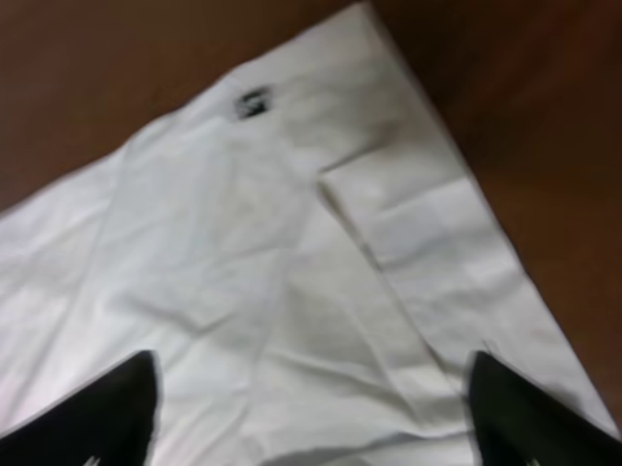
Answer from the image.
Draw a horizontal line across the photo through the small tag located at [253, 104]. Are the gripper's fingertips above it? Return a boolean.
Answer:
false
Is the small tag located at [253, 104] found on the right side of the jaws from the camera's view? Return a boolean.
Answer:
false
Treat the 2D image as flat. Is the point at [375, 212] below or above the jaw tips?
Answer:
above
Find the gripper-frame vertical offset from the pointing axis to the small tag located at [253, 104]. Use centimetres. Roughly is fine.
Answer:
up: 4 cm
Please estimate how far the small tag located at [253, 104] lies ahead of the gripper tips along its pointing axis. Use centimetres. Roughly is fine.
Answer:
about 19 cm
